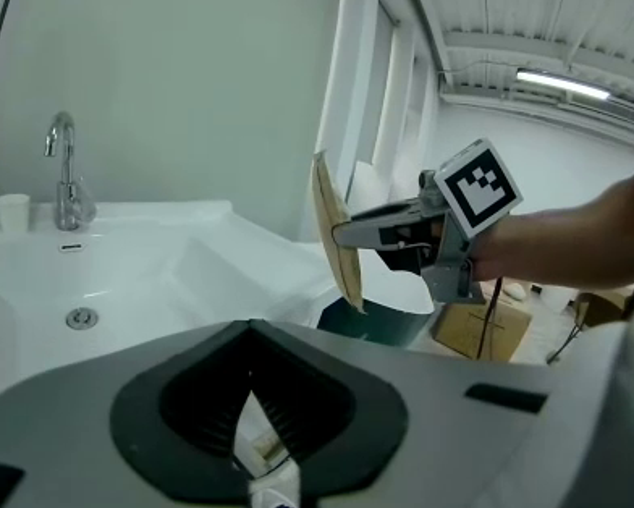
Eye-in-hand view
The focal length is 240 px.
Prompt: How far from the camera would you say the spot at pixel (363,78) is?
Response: Somewhere near 1335 mm.

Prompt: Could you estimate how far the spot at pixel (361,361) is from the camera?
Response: Roughly 86 mm from the viewpoint.

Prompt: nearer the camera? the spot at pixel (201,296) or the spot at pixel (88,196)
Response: The spot at pixel (88,196) is closer.

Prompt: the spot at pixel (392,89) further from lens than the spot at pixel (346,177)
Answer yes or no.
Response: Yes.

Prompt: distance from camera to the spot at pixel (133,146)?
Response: 559 mm.

